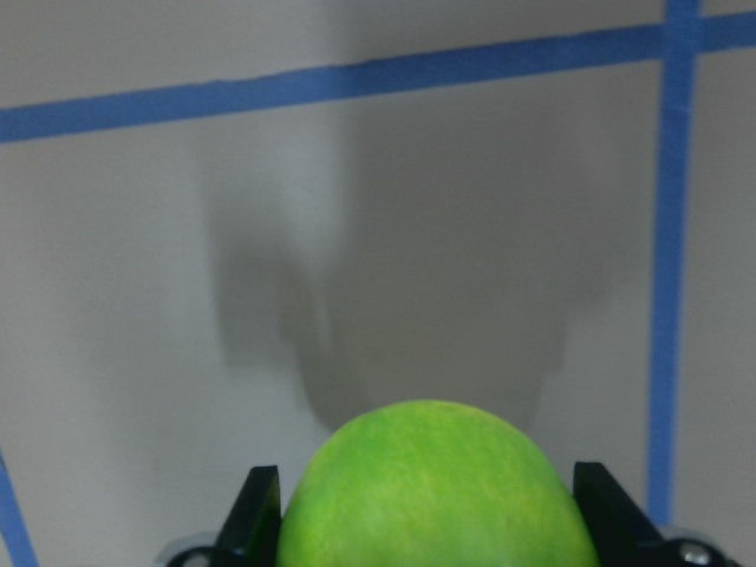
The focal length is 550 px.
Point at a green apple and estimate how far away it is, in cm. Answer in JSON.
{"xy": [423, 483], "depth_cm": 12.3}
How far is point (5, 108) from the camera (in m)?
0.166
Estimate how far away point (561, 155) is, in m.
0.172
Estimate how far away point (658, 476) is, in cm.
20.5
